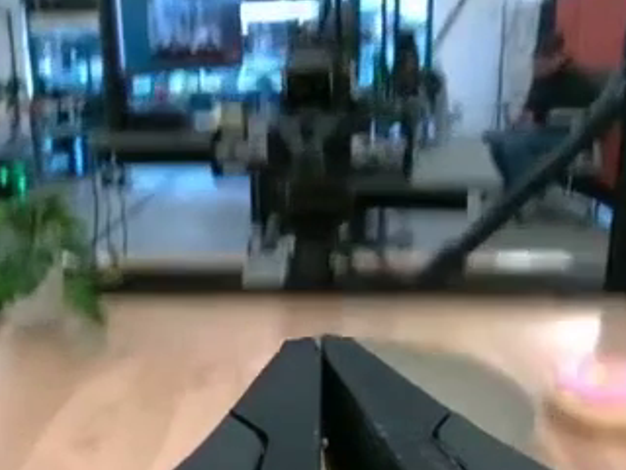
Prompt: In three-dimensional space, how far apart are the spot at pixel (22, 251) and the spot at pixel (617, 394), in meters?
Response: Approx. 0.561 meters

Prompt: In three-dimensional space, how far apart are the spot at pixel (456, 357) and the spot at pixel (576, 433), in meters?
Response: Approx. 0.116 meters

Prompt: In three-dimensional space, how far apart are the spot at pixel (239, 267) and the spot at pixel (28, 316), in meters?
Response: Approx. 0.277 meters

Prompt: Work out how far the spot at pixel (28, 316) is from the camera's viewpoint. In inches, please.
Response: Approx. 25.9 inches

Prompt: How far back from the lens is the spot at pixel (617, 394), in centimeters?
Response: Approx. 49.5 centimeters

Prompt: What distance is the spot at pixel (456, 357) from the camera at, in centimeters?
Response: Approx. 57.2 centimeters

